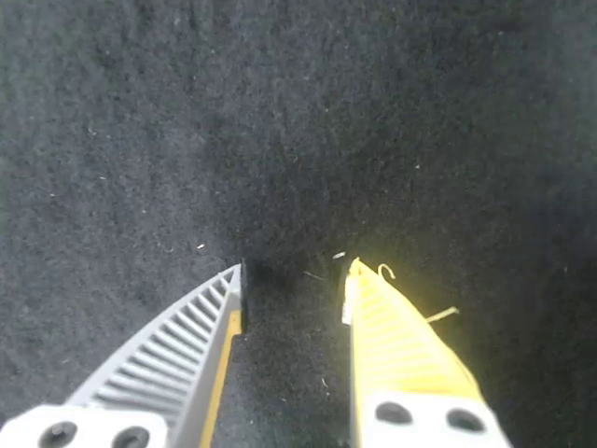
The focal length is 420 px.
Q: How far is the point at [336, 276] from where the picture was taken?
A: about 12.6 cm
Q: Judge whether the point at [557, 308] lies more than 6 cm away from the camera. Reply YES or NO.
A: YES
Q: 27 cm — is the point at [174, 283] closer than that to the camera? Reply YES or NO.
A: YES
Q: Guess how far the point at [172, 200] is from the lens.
A: about 12.3 cm
